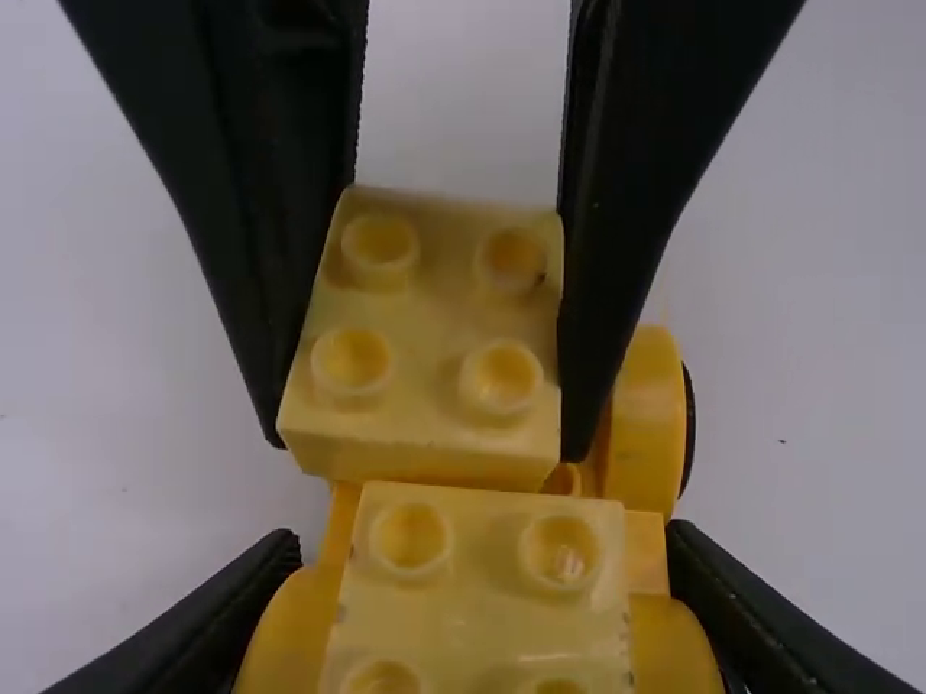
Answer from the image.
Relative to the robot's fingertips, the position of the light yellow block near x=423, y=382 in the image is higher.
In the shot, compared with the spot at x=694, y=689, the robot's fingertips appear higher.
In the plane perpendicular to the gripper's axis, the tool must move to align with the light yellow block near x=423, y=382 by 0.7 centimeters left and 3.9 centimeters up.
